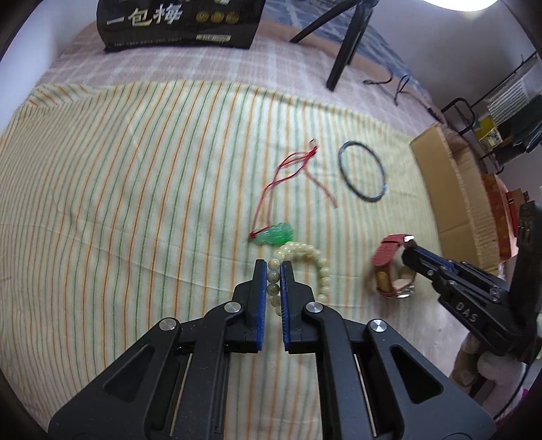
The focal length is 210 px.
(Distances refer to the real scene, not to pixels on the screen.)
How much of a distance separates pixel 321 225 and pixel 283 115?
116 millimetres

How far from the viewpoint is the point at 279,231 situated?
0.15m

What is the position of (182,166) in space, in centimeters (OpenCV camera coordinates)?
(-6.9, -3.7, 14.8)

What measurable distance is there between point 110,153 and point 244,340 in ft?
0.55

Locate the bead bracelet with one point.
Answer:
[318, 267]

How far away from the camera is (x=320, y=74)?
0.26 metres

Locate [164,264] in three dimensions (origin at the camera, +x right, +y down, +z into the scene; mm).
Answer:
(-71, 34, 123)

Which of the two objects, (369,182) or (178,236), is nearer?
(178,236)

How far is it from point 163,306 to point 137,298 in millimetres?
19

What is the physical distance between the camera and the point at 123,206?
0.405ft

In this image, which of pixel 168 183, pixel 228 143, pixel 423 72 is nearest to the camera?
pixel 168 183

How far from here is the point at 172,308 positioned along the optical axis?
4.57 inches

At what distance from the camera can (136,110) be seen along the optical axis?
0.15 metres

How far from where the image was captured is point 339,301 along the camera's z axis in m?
0.15

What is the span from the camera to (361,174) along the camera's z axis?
20.5cm

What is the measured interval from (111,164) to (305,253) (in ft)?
0.55

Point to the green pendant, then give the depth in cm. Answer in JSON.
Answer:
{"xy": [275, 234], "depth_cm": 15.3}

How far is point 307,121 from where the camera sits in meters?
0.20

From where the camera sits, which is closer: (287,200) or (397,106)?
(287,200)
